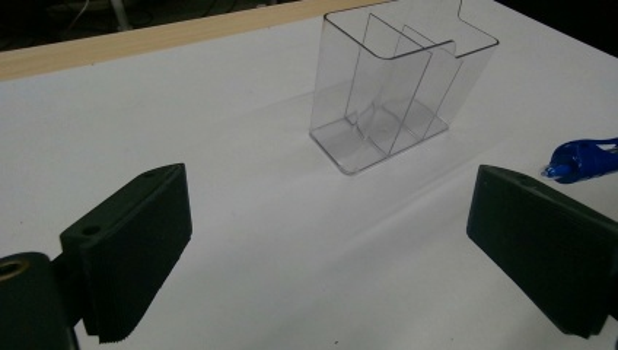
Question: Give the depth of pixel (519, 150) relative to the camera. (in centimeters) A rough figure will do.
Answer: 29 cm

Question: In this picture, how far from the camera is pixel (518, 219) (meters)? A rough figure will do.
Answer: 0.08 m

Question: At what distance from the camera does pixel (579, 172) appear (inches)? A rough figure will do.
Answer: 5 in

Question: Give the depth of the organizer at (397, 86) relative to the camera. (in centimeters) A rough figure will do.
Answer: 20 cm

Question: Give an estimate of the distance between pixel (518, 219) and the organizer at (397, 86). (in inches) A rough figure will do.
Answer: 5 in

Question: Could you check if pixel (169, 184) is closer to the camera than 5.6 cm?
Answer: no

